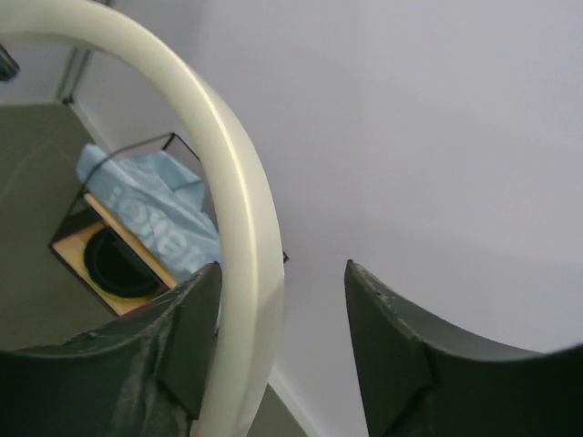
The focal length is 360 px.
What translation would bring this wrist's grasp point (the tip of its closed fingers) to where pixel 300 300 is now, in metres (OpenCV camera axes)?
(0.021, 0.135, 0.551)

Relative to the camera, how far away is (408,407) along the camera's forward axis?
79 mm

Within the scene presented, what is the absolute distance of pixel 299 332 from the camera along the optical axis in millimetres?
725

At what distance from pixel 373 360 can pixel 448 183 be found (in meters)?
0.46

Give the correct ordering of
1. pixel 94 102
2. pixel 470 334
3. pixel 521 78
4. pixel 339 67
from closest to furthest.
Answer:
1. pixel 470 334
2. pixel 521 78
3. pixel 339 67
4. pixel 94 102

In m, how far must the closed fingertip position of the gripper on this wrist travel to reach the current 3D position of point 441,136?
0.43

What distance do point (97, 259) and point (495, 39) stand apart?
688 millimetres

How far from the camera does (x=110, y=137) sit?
0.82 meters

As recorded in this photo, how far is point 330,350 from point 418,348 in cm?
67.3

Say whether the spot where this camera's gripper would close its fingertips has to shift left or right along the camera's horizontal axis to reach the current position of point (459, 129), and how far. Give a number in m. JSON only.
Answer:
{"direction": "right", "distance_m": 0.234}

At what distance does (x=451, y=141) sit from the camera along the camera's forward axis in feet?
1.62

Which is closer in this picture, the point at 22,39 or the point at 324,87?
the point at 22,39

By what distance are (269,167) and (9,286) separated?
17.81 inches

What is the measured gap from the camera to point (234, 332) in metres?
0.12

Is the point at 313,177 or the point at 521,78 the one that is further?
the point at 313,177

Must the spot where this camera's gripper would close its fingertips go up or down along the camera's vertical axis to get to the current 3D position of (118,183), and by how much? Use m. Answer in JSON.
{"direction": "up", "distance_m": 0.074}

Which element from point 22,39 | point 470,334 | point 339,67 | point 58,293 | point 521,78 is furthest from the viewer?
point 58,293

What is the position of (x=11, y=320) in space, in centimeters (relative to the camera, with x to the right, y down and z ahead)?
(-41.5, 14.7, 52.2)

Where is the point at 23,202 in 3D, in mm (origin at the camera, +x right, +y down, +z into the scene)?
(-475, -34, 625)

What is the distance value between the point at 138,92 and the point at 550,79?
71.0 centimetres

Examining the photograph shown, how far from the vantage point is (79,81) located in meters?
0.81

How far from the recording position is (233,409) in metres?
0.12

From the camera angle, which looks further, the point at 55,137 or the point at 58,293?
the point at 55,137

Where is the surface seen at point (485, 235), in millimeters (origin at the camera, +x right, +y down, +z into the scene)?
(278, 20, 509)

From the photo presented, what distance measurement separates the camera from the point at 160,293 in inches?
26.08

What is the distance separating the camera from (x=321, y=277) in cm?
66.1
